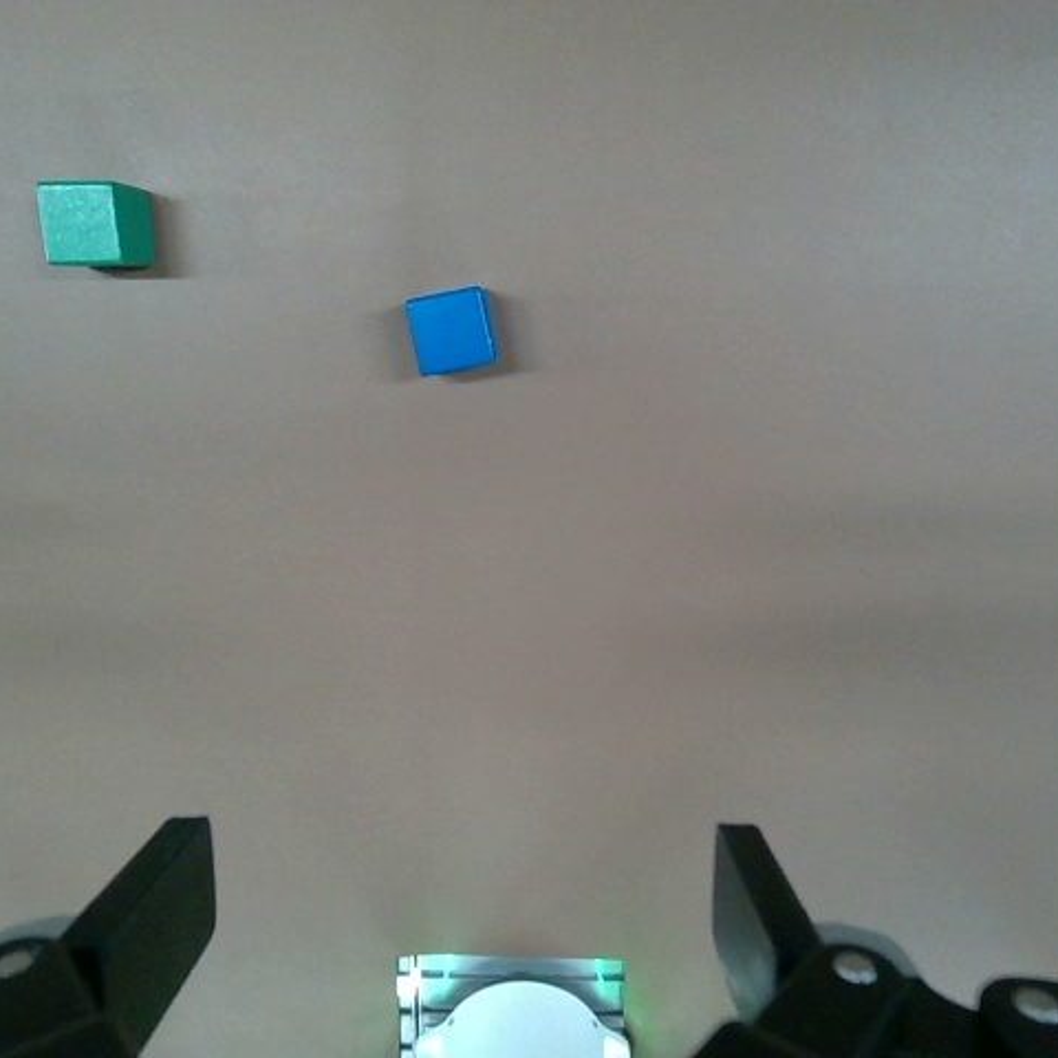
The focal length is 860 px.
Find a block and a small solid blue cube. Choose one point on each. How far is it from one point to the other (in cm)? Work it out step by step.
Block: pixel (95, 221), depth ~ 52.7 cm
Small solid blue cube: pixel (448, 320), depth ~ 54.7 cm
Offset in the image plane ~ 22.6 cm
Depth offset = 54.7 - 52.7 = 2.0 cm
Straight-line distance = sqrt(offset in the image plane**2 + depth offset**2) = sqrt(22.6**2 + 2.0**2) = 22.7 cm
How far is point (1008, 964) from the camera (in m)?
0.720
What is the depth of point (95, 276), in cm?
58.3
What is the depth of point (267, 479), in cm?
61.8
